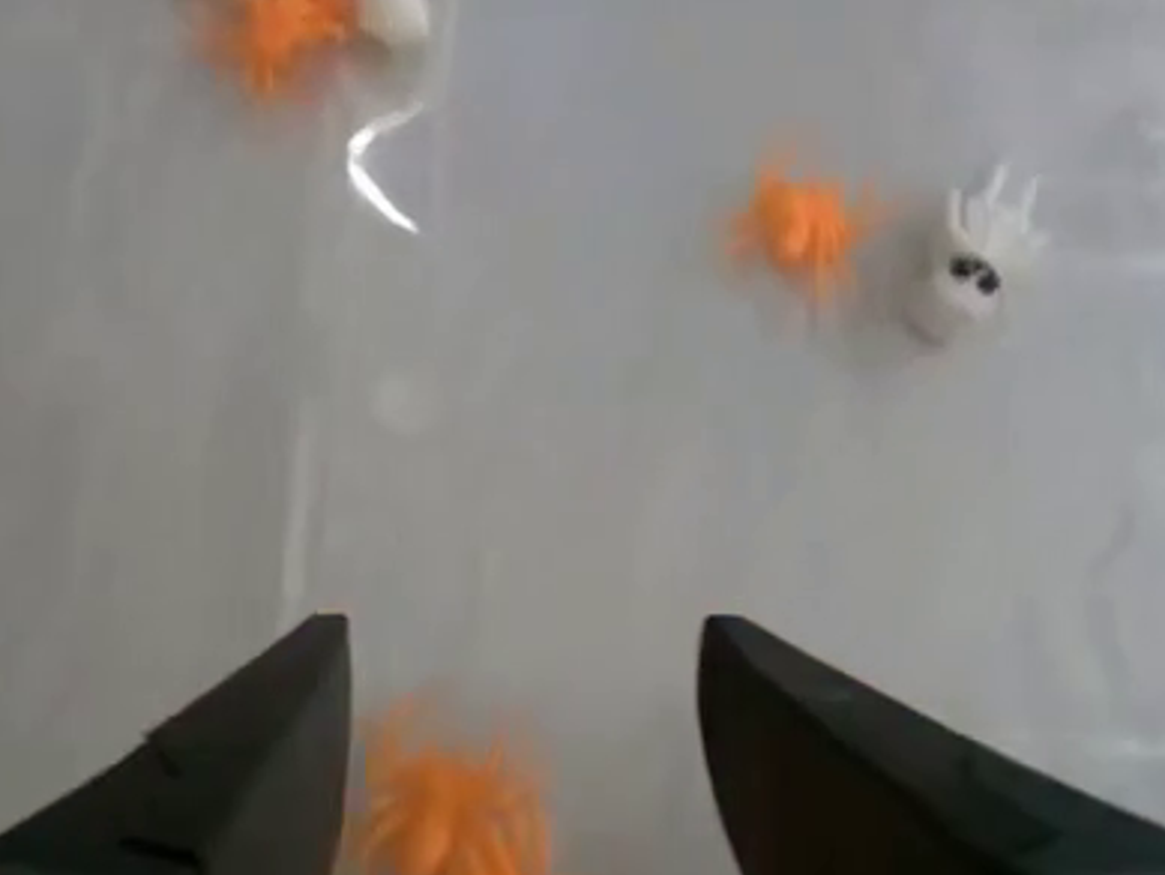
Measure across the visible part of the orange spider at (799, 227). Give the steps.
Actual size ≈ 2.0 cm
Opposite edges: (751, 202), (849, 253)
Apparent size = √((849 − 751)² + (253 − 202)²) = 110 px
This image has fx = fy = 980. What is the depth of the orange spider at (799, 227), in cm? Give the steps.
Distance from the camera = focal length × actual size ÷ apparent size = 980 × 2.0 ÷ 110 = 17.8 cm
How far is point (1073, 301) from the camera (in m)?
0.174
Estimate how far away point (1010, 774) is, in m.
0.071
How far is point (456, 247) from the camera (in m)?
0.172
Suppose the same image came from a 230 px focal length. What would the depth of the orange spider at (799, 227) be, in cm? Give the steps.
Distance from the camera = focal length × actual size ÷ apparent size = 230 × 2.0 ÷ 110 = 4.2 cm
